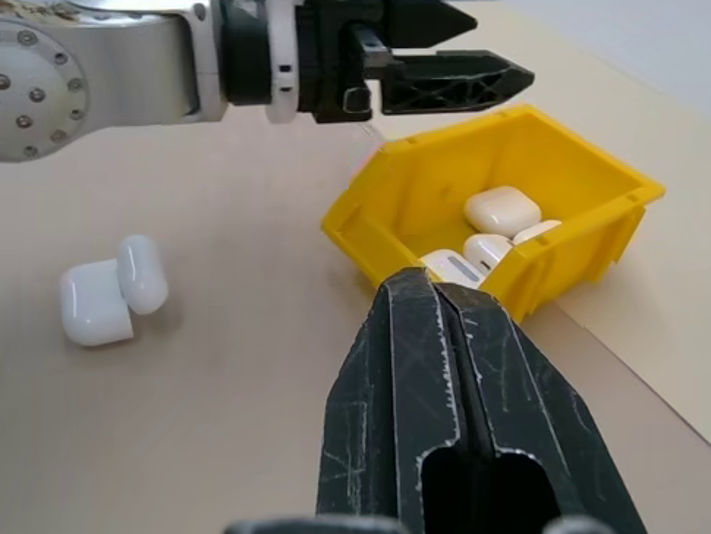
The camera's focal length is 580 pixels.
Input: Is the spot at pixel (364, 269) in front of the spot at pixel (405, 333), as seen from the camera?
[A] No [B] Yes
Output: [A]
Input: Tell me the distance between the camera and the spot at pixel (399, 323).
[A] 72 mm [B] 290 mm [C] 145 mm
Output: [A]
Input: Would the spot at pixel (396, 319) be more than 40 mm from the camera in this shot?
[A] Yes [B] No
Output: [A]
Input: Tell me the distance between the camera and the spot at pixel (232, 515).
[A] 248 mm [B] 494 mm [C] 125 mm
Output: [A]
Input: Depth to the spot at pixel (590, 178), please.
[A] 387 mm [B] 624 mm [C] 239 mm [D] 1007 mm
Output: [A]
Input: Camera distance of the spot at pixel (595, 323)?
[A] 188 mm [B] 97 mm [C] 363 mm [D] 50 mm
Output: [C]
